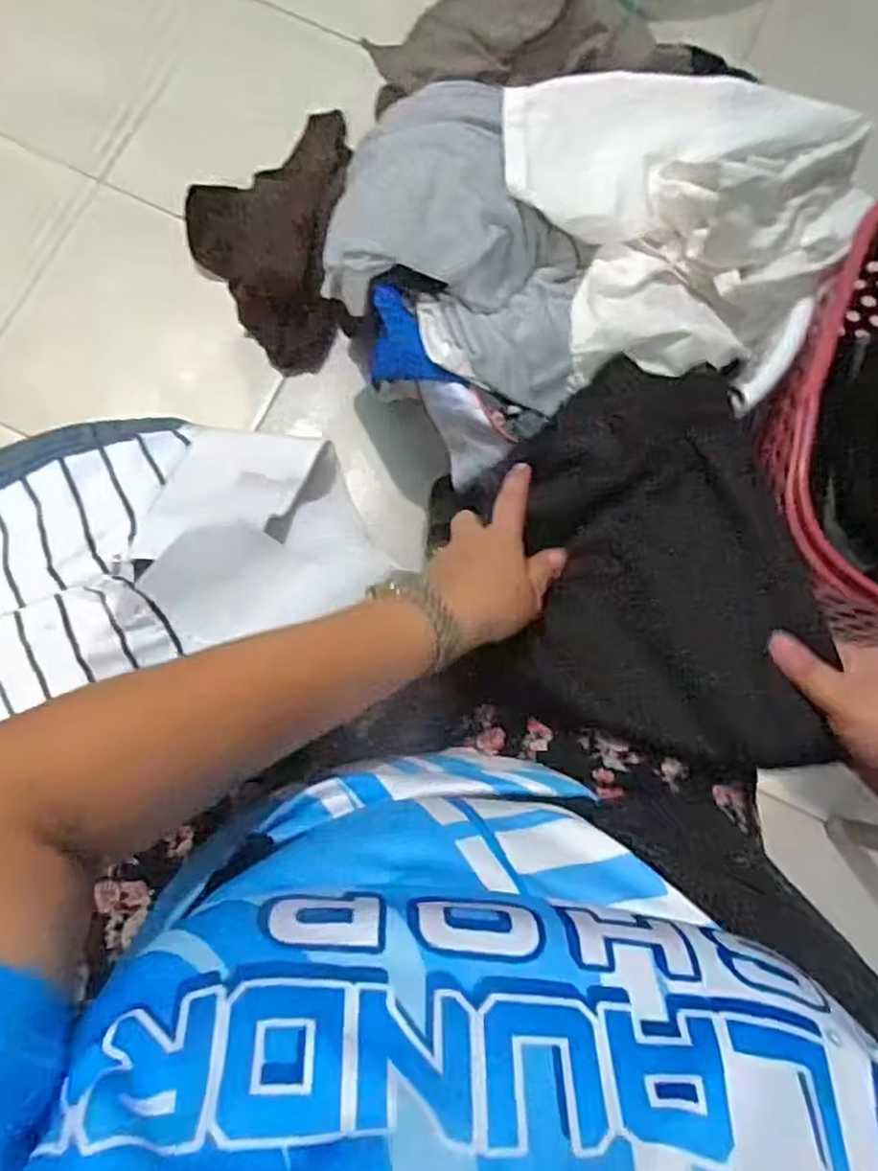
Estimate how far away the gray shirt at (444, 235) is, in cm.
70.9
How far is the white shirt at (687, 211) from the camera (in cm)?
71.8
